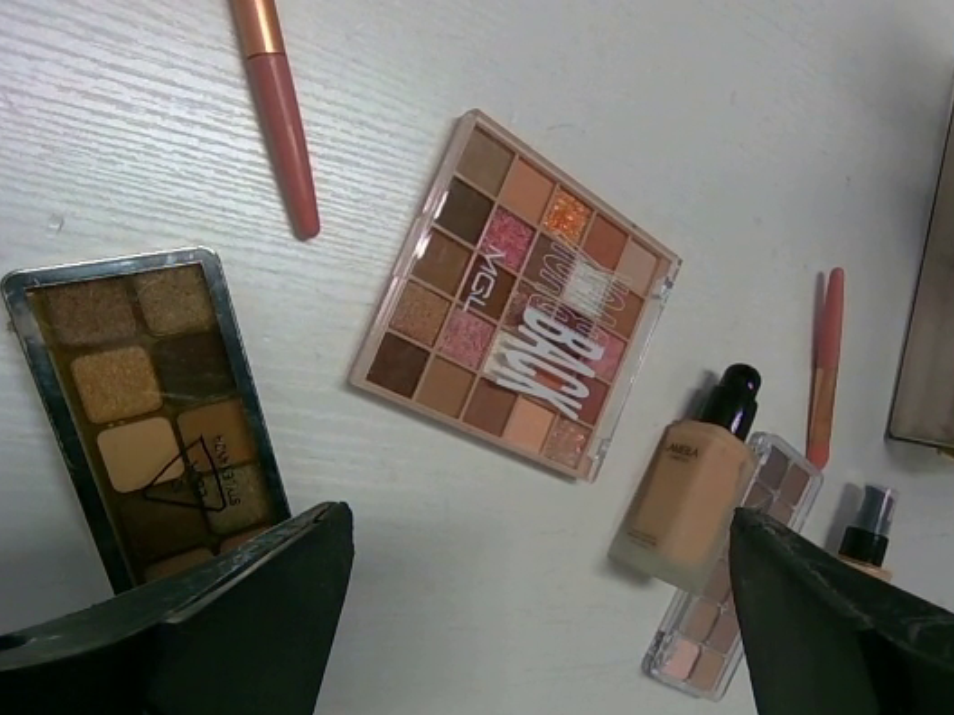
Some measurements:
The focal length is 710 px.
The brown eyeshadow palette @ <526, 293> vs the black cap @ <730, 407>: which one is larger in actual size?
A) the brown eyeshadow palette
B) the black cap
A) the brown eyeshadow palette
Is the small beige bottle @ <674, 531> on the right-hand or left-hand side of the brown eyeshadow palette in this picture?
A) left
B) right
B) right
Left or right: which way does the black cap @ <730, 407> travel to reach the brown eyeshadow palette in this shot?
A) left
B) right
A) left
